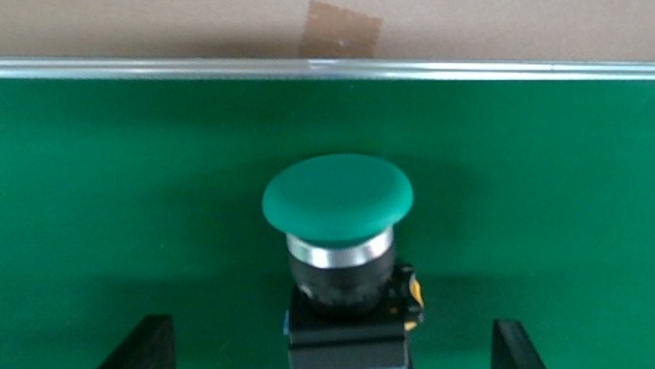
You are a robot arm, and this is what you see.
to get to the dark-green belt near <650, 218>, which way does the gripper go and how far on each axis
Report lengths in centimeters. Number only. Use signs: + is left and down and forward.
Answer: [-10, -3, 1]
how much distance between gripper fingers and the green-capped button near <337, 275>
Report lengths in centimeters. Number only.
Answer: 3
